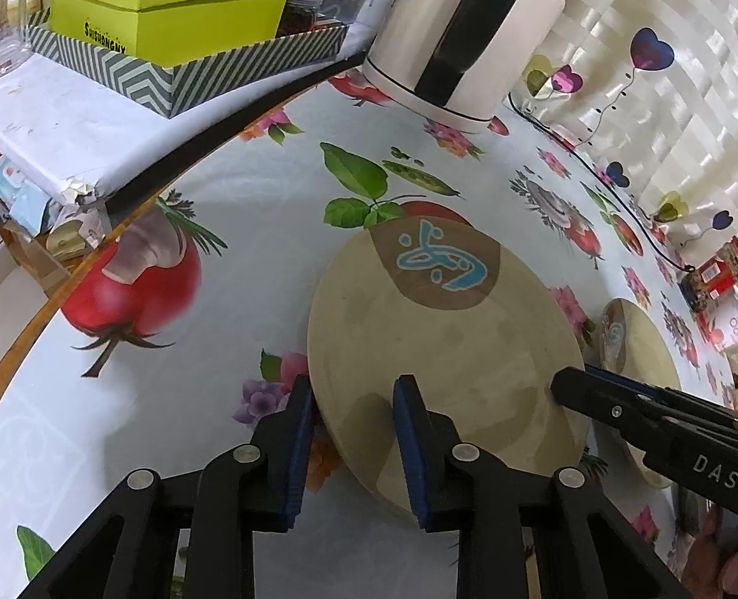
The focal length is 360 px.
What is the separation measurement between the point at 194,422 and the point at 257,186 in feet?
0.39

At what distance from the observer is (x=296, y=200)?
0.571 ft

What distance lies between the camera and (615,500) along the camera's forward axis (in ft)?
0.51

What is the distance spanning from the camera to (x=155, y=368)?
0.11 metres

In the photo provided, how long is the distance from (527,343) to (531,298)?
0.087ft

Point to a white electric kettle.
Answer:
(464, 25)

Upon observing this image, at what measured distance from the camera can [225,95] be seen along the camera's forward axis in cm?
20.7

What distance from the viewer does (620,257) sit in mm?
312

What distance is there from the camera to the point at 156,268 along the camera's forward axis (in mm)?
127

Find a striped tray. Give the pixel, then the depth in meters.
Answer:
(152, 86), 0.158 meters

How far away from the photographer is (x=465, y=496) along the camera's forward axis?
6.8cm

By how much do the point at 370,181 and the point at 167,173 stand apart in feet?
0.41

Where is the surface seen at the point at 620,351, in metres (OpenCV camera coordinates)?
(0.180, 0.038, 0.205)

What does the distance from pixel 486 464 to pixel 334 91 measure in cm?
27.5

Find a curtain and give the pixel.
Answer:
(700, 82)

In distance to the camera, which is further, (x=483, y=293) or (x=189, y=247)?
(x=483, y=293)

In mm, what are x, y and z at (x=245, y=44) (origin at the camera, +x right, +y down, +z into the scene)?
(-98, -209, 222)

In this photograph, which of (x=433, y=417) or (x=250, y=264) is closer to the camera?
(x=433, y=417)

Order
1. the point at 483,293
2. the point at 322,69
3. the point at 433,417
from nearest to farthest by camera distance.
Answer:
the point at 433,417 → the point at 483,293 → the point at 322,69

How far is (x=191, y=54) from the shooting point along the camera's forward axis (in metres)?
0.19
